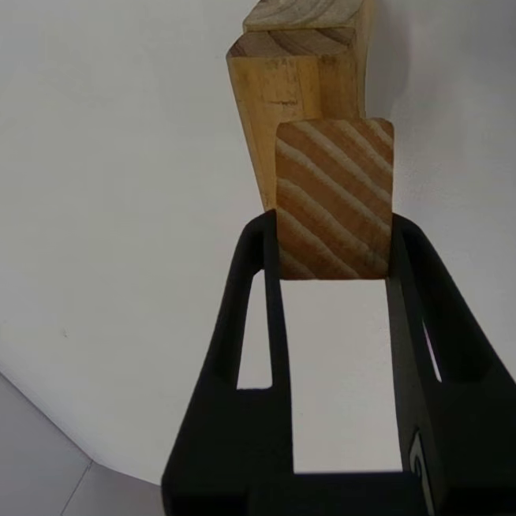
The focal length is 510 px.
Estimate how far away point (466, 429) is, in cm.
7.1
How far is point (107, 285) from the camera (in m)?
0.315
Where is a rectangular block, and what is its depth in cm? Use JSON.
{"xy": [278, 93], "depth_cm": 12.1}
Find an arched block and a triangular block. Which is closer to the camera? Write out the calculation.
Arched block: at (310, 7), depth ≈ 13.0 cm
Triangular block: at (333, 196), depth ≈ 10.7 cm
Compare the depths: 10.7 < 13.0
Closer to the camera: triangular block
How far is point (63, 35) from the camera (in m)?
0.186
